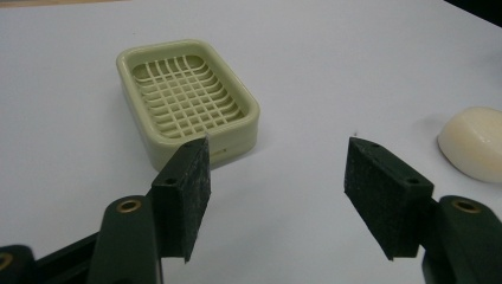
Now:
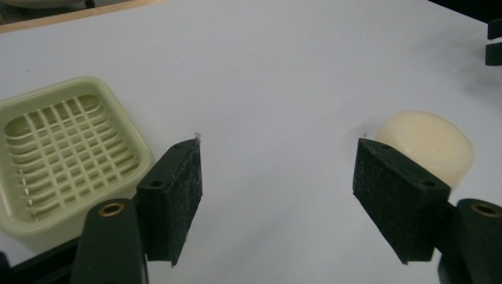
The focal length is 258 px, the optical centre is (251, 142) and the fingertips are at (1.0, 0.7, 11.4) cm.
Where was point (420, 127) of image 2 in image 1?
[493, 121]
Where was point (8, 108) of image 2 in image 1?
[136, 55]
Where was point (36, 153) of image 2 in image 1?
[156, 93]
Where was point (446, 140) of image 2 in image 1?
out of view
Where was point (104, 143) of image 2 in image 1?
[210, 95]
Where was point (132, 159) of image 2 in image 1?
[236, 110]
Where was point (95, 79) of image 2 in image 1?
[204, 43]
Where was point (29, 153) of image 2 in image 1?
[151, 93]
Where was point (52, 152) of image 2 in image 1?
[169, 95]
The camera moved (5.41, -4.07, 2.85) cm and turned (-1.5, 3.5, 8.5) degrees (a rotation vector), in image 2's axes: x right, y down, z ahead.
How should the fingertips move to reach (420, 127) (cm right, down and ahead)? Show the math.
In image 1: (493, 121)
Lens distortion: small
Corrected for the turn = (493, 121) rotated by (1.5, -3.5, -8.5) degrees = (460, 83)
Parallax in y = 83 - 127 = -44 px
Pixels from centre = 83 - 142 = -59 px
Depth = (focal length * move down - pixels from centre * move ahead) / parallax = (258 * (-4.07) - (-59) * 2.85) / (-44) = (-1050.06 - (-168.15)) / (-44) = -881.91 / (-44) = 20.0 cm
Right of the camera ~ 13.3 cm
Down from the camera ~ -1.2 cm
From the fingertips = (right, down, depth) - fingertips = (13.3, -1.2, 20.0) - (1.0, 0.7, 11.4) = (12.3, -1.9, 8.6) cm
Between the fingers? no
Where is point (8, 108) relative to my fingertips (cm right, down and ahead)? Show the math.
In image 1: (136, 55)
Lens distortion: small
Corrected for the turn = (136, 55) rotated by (1.5, -3.5, -8.5) degrees = (103, 64)
Parallax in x = 103 - 8 = 95 px
Pixels from centre = 103 - 251 = -148 px
Depth = (focal length * move right - pixels from centre * move ahead) / parallax = (258 * 5.41 - (-148) * 2.85) / 95 = (1395.78 - (-421.8)) / 95 = 1817.58 / 95 = 19.1 cm
Right of the camera = (x - centre x) * depth / focal length = (8 - 251) * 19.1 / 258 = -18.0 cm
Down from the camera = (y - centre y) * depth / focal length = (108 - 142) * 19.1 / 258 = -2.5 cm
From the fingertips = (right, down, depth) - fingertips = (-18.0, -2.5, 19.1) - (1.0, 0.7, 11.4) = (-19.0, -3.2, 7.7) cm
Between the fingers? no
